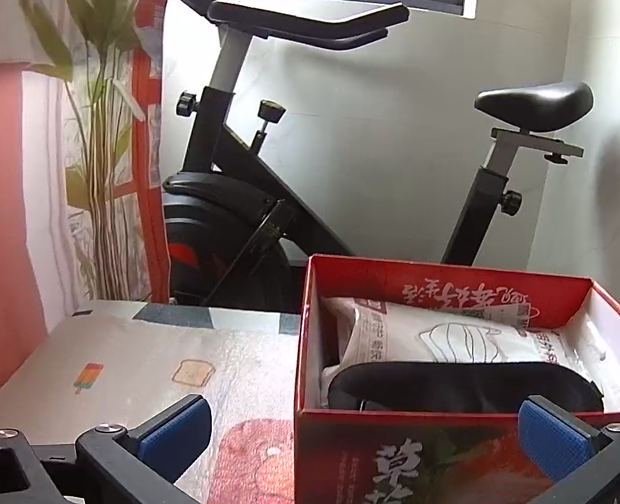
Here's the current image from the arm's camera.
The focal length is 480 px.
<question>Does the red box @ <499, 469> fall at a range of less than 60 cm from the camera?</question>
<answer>Yes.</answer>
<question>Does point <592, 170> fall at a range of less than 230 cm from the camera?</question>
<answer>Yes.</answer>
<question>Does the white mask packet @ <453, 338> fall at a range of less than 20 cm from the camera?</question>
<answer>No.</answer>
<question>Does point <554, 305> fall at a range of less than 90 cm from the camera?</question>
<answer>Yes.</answer>
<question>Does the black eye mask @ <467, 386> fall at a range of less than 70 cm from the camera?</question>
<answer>Yes.</answer>
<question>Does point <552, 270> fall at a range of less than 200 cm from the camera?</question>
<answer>Yes.</answer>
